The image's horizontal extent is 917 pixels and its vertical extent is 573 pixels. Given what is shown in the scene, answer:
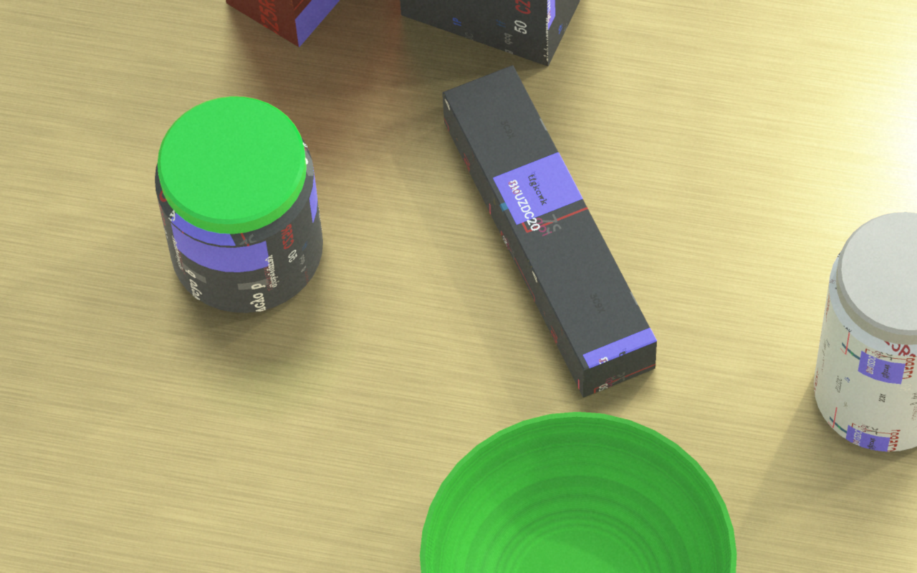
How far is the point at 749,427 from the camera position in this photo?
183.3 centimetres

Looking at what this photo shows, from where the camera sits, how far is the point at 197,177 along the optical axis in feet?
5.890

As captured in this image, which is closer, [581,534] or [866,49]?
[581,534]

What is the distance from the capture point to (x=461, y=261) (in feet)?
6.193

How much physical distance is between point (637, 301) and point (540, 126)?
0.383 ft

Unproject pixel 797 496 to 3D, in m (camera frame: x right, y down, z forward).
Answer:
(0.189, 0.117, 1.812)

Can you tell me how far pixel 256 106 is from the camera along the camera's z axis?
5.958ft

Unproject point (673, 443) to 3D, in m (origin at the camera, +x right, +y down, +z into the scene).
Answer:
(0.118, 0.086, 1.773)

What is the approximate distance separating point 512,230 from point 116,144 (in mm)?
252

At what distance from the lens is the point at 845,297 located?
5.605ft

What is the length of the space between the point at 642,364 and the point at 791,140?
7.06 inches

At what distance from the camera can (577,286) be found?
72.31 inches

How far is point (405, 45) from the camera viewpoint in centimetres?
195.8

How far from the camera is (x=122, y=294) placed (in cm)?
188.4

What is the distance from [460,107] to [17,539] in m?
0.358

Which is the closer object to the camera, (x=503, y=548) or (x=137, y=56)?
(x=503, y=548)
